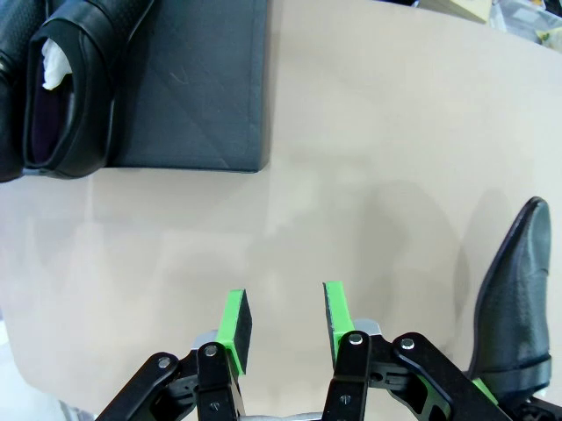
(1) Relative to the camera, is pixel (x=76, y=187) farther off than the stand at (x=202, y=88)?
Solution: Yep.
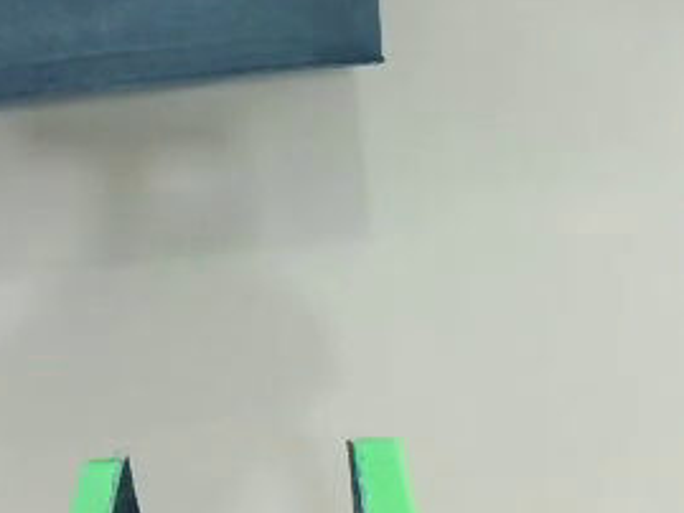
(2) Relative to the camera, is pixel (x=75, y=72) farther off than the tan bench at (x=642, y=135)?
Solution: Nope.
